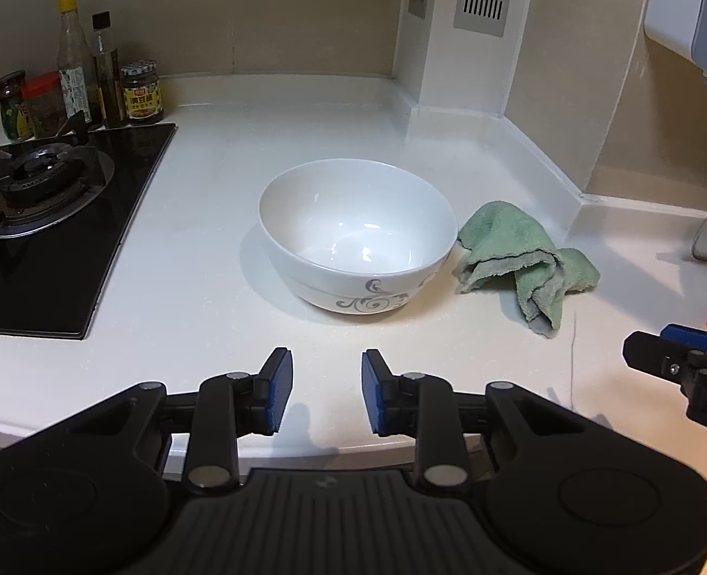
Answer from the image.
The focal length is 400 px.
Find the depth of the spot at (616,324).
approximately 35.8 centimeters
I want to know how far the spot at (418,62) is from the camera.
approximately 53.7 centimeters
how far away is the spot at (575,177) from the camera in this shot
approximately 43.2 centimeters
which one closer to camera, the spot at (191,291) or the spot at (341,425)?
the spot at (341,425)
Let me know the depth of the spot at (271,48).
approximately 59.0 centimeters
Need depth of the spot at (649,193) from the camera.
approximately 43.1 centimeters
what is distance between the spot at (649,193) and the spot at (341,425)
approximately 49.9 centimeters
